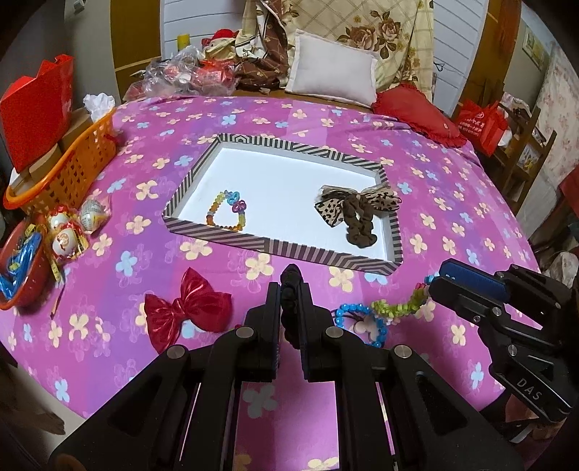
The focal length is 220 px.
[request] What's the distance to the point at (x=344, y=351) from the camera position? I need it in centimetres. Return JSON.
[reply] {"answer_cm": 6.8}
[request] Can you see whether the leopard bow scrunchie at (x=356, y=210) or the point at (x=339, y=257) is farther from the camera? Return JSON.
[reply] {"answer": "leopard bow scrunchie at (x=356, y=210)"}
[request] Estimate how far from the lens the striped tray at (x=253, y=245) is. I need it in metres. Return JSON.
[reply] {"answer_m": 0.279}
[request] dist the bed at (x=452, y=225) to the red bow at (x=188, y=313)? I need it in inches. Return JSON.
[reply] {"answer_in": 19.6}
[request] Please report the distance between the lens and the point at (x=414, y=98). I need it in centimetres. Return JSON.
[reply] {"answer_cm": 71.4}
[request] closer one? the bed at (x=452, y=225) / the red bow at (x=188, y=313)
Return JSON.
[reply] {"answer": "red bow"}
